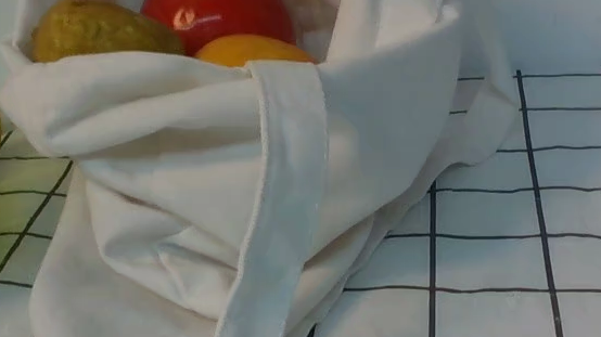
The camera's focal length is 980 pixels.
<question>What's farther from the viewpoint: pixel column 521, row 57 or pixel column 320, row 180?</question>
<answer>pixel column 521, row 57</answer>
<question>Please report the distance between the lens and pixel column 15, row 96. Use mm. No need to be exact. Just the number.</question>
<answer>409</answer>
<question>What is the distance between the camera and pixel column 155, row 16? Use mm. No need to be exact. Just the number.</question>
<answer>485</answer>
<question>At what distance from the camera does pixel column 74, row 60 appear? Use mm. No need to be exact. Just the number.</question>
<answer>379</answer>
